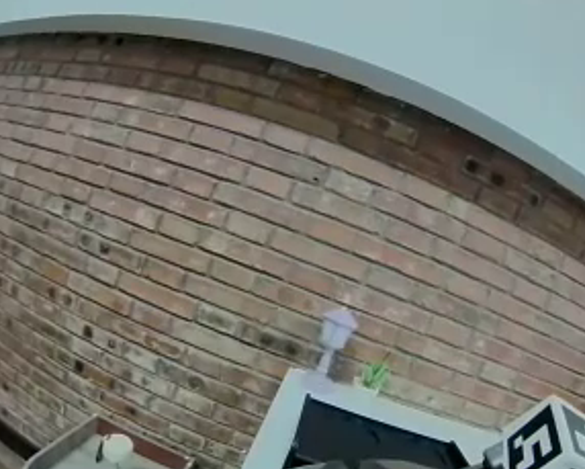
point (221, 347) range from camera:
29 inches
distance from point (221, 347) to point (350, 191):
19 inches
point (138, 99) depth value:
33 inches
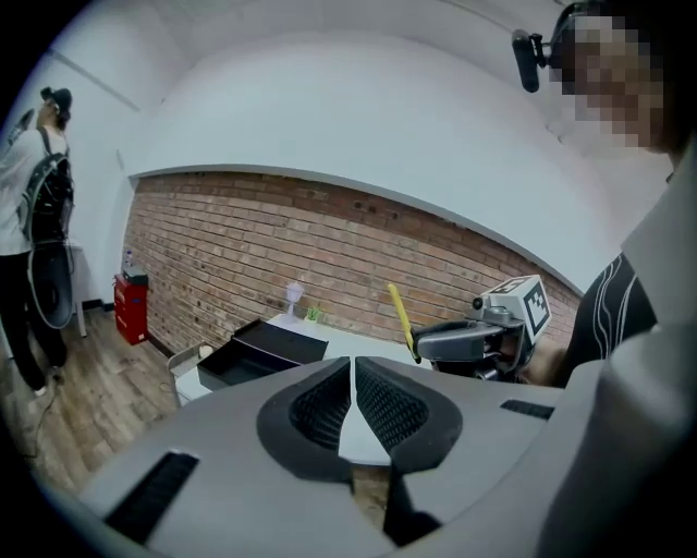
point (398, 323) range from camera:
31 inches
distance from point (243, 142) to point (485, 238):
55 inches
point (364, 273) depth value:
31 inches
